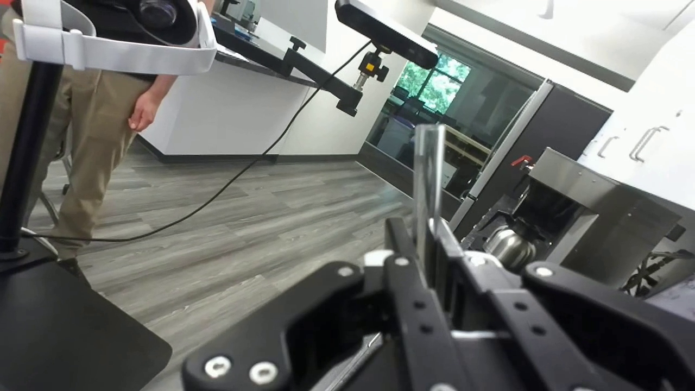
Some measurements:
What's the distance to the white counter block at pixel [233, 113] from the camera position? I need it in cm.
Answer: Roughly 298 cm.
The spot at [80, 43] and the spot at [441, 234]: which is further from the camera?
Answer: The spot at [80, 43].
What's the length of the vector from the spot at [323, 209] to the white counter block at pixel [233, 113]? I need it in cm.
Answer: Roughly 104 cm.
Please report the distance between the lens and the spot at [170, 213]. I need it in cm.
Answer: Roughly 232 cm.
